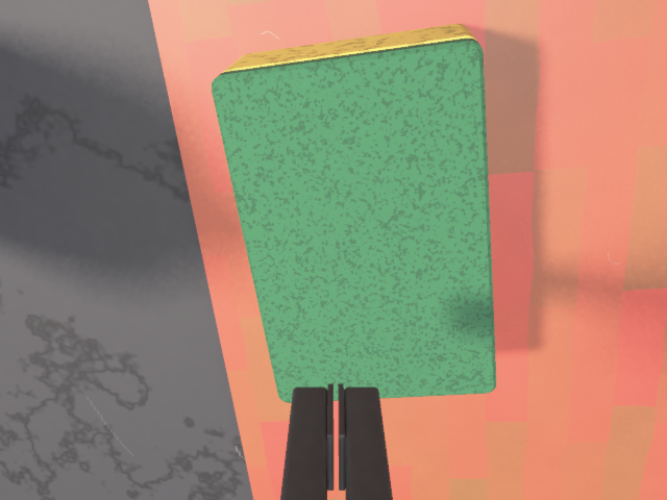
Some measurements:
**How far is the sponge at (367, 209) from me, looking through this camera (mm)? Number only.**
162

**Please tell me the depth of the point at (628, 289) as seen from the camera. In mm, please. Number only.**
202

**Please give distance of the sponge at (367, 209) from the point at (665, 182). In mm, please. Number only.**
90

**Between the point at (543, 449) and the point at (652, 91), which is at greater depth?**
point at (543, 449)

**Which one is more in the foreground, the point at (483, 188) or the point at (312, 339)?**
point at (483, 188)

